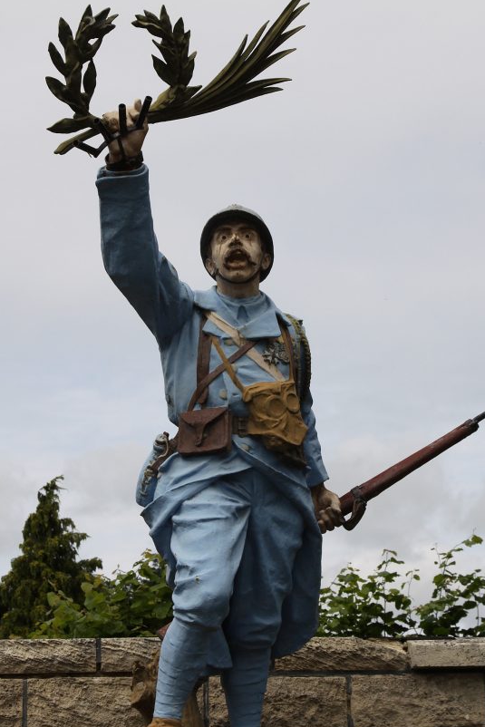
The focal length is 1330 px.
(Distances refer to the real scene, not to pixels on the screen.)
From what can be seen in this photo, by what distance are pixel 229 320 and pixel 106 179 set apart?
34.1 inches

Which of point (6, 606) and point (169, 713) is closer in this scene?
point (169, 713)

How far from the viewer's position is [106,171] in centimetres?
501

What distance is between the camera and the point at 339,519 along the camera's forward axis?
18.5ft

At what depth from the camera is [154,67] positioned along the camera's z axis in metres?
5.08

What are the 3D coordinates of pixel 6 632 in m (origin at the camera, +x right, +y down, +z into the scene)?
(-2.31, 2.63, 13.00)

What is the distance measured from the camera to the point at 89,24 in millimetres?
4804

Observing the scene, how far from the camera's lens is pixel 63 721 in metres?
6.68

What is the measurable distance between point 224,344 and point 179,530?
2.65 feet

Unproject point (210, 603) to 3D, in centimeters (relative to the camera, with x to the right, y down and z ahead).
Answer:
(-12, 88, 485)

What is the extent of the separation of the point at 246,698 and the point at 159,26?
2.65 metres

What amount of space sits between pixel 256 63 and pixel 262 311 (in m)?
1.02

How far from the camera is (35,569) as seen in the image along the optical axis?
46.4 feet

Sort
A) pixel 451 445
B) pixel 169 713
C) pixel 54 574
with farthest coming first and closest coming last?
1. pixel 54 574
2. pixel 451 445
3. pixel 169 713

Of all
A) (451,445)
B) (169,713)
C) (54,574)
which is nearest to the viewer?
(169,713)

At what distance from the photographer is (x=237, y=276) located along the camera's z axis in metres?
5.58

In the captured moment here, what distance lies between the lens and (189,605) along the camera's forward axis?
4.85 m

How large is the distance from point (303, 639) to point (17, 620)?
8.63 meters

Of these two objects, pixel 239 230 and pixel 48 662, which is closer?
pixel 239 230

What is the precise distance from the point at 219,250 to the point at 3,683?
263 cm

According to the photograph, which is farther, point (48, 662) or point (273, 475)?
point (48, 662)

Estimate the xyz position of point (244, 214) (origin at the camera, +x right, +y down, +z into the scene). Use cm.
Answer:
(1, -62, 561)

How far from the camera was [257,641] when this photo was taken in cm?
527
